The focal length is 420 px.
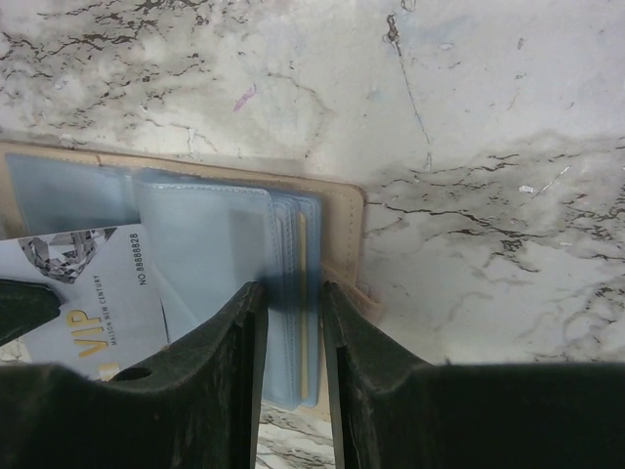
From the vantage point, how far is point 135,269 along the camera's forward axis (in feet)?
0.542

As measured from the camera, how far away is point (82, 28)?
0.145 meters

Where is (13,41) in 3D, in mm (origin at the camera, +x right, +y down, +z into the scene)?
(-112, -72, 156)

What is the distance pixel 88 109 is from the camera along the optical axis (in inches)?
6.23

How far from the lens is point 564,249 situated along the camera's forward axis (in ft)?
0.412

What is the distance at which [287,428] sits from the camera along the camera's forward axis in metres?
0.198

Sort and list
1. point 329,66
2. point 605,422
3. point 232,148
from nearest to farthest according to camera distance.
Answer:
point 605,422 → point 329,66 → point 232,148

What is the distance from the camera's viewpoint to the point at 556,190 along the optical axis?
120 mm

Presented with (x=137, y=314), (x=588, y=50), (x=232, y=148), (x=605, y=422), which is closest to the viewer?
(x=605, y=422)

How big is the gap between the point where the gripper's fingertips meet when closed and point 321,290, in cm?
1.0

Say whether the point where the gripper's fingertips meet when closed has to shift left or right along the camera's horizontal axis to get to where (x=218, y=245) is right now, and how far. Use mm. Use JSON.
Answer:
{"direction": "left", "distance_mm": 27}

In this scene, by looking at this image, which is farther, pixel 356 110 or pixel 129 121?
pixel 129 121

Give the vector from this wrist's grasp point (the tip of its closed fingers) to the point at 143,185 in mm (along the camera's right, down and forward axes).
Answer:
(-54, -37, 2)

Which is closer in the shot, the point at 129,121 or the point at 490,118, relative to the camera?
the point at 490,118

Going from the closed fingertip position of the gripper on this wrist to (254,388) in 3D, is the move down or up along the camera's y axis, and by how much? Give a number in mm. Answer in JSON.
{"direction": "down", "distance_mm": 21}

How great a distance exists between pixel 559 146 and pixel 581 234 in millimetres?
27

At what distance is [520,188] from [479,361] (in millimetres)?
65

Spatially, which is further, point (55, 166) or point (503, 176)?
point (55, 166)

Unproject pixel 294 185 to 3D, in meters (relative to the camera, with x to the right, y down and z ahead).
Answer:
(-0.006, -0.017, 0.144)

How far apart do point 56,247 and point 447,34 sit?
0.148 meters

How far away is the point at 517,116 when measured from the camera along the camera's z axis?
115mm

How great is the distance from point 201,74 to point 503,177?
3.92 inches

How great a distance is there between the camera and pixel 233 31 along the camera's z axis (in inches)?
5.10

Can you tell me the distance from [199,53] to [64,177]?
0.077 metres

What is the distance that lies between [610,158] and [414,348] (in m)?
0.087

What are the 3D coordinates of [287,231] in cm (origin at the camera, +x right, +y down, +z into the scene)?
(-0.8, -0.1, 14.1)

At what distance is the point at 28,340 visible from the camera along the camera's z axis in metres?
0.165
